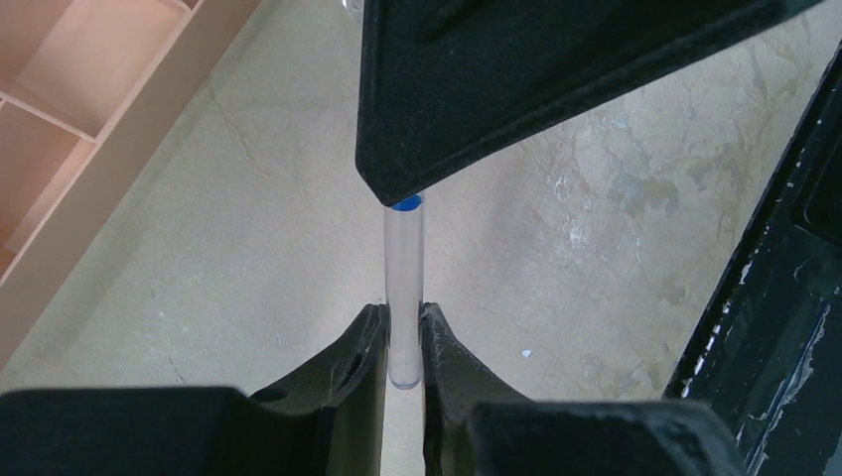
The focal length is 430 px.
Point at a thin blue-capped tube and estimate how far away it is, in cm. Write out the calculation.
Position in the image: (404, 278)
Opposite edges: (385, 292), (422, 292)
Apparent size = 422 - 385 = 37 px
Physical size ≈ 1.2 cm
Distance = focal length * physical size / apparent size = 430 * 1.2 / 37 = 13.9 cm
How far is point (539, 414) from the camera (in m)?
0.032
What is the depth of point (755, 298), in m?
0.284
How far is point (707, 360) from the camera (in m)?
0.282
